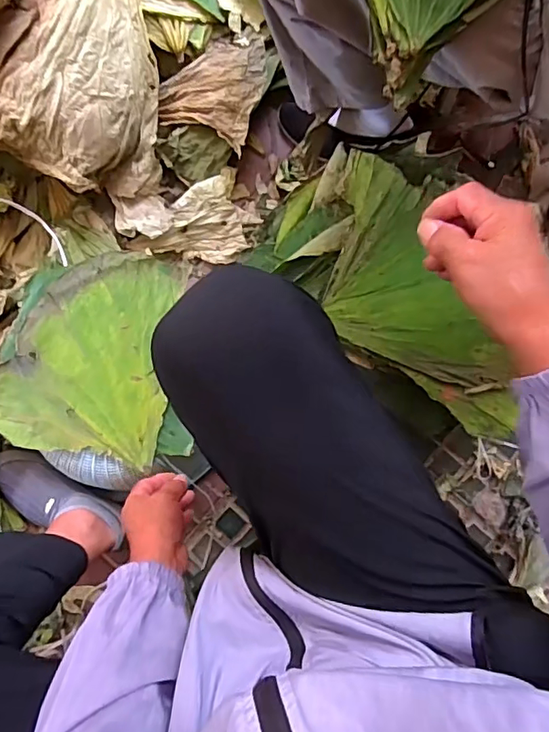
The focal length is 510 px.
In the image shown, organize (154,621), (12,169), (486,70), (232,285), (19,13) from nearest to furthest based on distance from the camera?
(232,285), (154,621), (486,70), (19,13), (12,169)

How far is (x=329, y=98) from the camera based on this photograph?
2.440 feet

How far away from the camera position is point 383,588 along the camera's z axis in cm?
38.9

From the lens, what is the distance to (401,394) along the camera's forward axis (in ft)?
2.569

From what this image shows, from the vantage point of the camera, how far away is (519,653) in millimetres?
369

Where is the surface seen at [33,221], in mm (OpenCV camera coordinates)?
(-405, -242, 865)

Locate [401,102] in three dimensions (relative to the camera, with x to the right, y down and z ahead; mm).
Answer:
(127, -264, 515)

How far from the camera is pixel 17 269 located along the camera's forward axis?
886 millimetres

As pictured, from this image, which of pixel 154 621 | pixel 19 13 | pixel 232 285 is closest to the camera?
pixel 232 285

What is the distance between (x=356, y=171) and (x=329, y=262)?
0.493 ft

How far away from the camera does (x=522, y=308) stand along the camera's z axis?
0.364m

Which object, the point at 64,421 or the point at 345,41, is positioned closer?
the point at 345,41

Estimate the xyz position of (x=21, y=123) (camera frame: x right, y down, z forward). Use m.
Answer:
(-0.360, -0.345, 0.732)

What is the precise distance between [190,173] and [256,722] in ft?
2.669

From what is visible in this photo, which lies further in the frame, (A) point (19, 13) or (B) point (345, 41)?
(A) point (19, 13)

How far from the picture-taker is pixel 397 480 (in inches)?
15.17

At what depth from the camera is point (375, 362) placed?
0.751 meters

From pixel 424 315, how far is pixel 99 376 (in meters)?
0.469

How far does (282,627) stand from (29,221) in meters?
0.758

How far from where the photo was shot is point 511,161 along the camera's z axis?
87.3 cm

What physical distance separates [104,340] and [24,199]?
12.09 inches

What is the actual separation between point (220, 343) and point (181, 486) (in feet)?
0.918

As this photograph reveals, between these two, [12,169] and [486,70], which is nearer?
[486,70]
